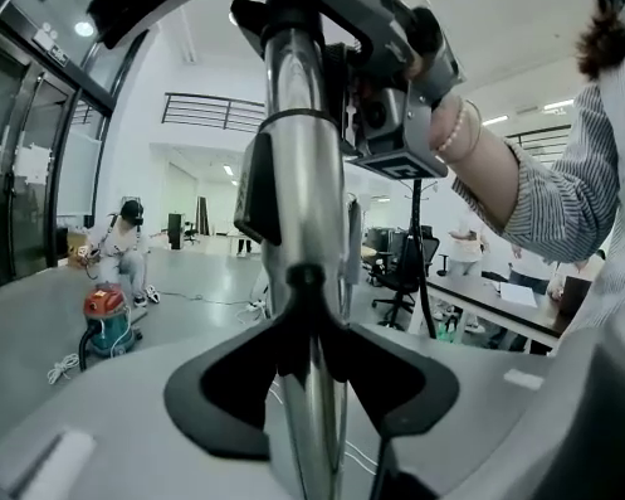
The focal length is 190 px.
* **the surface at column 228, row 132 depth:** 12 ft
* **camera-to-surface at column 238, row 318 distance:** 6 ft
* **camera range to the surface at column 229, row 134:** 12 ft
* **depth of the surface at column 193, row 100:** 10 ft
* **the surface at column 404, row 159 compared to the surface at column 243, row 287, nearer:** the surface at column 404, row 159
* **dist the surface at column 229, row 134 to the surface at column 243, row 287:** 11 ft
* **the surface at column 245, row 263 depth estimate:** 12 ft
